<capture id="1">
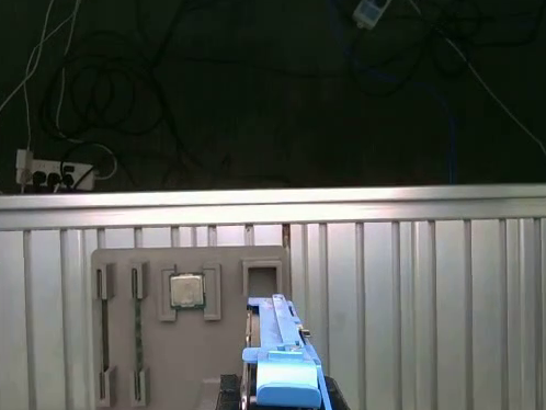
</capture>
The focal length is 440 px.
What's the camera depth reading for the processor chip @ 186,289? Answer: 17.4 inches.
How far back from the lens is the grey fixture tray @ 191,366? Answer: 17.7 inches.
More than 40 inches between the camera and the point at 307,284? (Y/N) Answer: N.
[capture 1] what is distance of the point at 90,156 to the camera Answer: 50.7 inches.
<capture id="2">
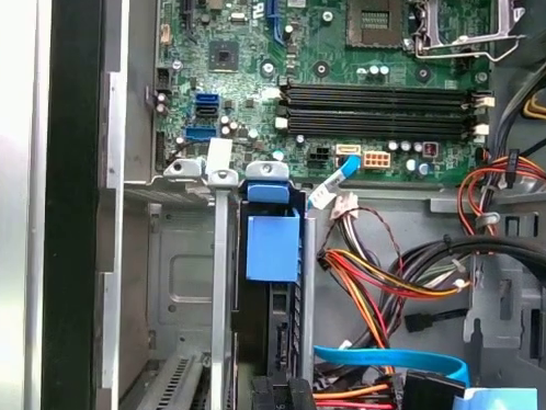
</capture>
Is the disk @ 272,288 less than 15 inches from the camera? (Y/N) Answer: Y.
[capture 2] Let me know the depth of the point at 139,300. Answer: 11.4 inches.
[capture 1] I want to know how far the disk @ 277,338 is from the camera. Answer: 6.6 inches.
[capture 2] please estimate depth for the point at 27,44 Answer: 13.0 inches.
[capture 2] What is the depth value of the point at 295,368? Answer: 7.2 inches.
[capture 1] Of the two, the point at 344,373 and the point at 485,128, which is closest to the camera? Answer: The point at 344,373.
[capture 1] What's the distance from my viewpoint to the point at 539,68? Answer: 55.0 inches.
